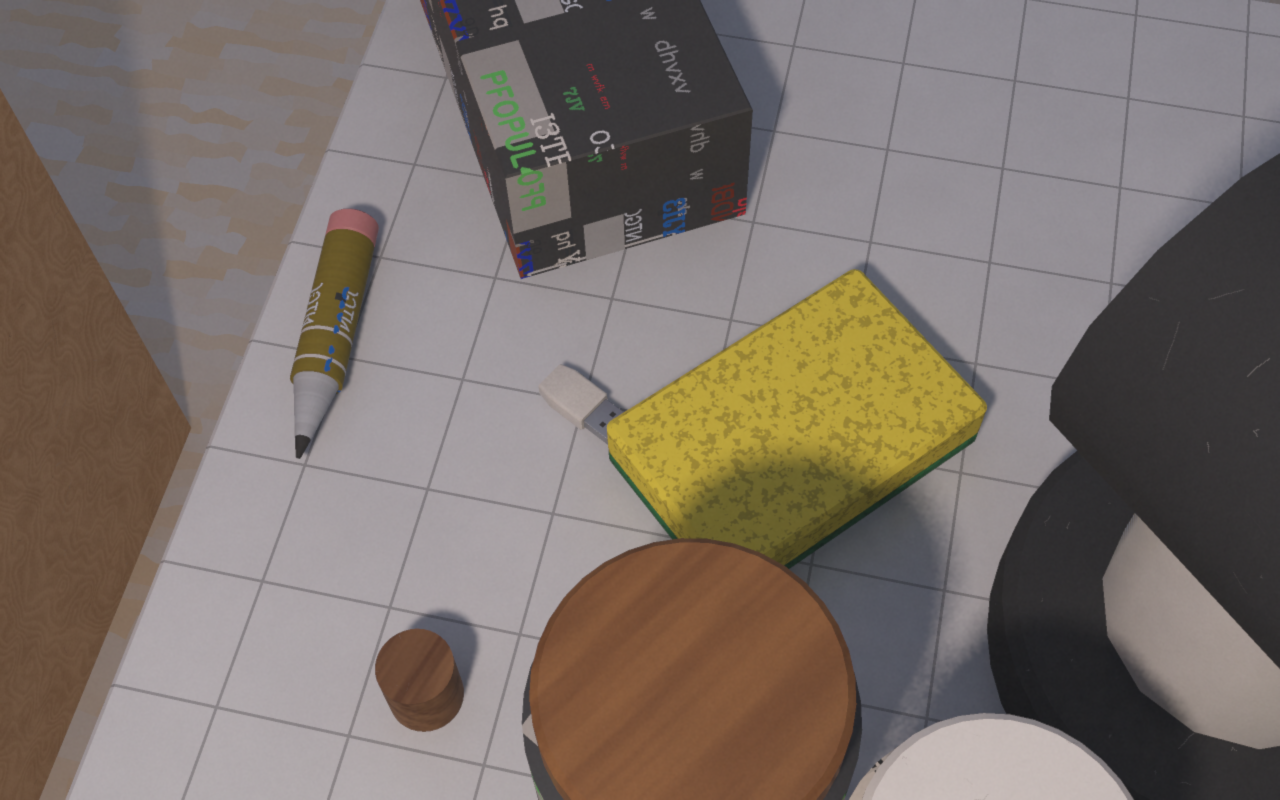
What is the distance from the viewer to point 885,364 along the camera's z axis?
541 millimetres

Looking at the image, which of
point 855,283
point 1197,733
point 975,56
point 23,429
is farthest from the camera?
point 23,429

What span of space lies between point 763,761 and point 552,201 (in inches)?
10.28

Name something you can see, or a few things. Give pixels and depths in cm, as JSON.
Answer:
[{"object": "USB stick", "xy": [578, 400], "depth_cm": 55.5}, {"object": "cylinder", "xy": [419, 679], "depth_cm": 48.5}]

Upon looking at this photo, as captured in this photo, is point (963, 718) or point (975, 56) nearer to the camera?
point (963, 718)

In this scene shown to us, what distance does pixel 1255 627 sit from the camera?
0.380 metres

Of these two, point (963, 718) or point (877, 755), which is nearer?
point (963, 718)

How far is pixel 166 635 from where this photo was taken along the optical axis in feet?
1.718

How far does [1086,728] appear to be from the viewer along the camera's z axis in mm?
467

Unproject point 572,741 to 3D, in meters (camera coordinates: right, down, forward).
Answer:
(-0.015, 0.077, 0.353)

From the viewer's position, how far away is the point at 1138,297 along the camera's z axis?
14.51 inches

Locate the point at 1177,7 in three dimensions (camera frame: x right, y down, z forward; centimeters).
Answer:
(22.3, -16.2, 65.1)

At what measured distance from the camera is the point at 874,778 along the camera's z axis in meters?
0.359

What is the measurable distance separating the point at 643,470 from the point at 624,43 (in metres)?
0.156

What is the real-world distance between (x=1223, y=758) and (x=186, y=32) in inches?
51.34

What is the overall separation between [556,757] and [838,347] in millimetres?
234

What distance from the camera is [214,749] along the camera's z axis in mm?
504

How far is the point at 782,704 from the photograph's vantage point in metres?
0.356
